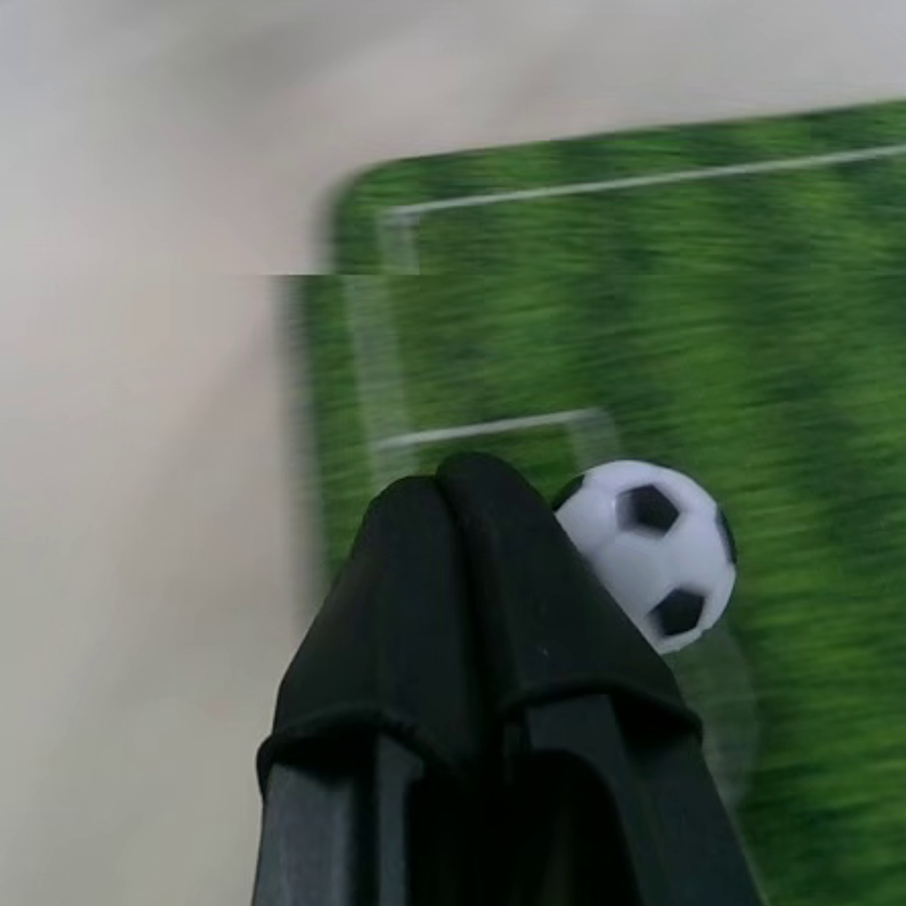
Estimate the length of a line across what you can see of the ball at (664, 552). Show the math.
Actual size ≈ 2.5 cm
Edges: (593, 469), (720, 617)
Size in the image = √((720 − 593)² + (617 − 469)²) = 195 px
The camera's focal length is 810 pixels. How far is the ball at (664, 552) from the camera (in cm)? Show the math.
Distance from the camera = focal length × actual size ÷ size in the image = 810 × 2.5 ÷ 195 = 10.4 cm
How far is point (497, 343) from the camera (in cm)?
13.5
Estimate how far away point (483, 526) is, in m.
0.07
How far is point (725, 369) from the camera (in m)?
0.13
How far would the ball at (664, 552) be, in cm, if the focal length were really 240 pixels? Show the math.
Distance from the camera = focal length × actual size ÷ size in the image = 240 × 2.5 ÷ 195 = 3.1 cm
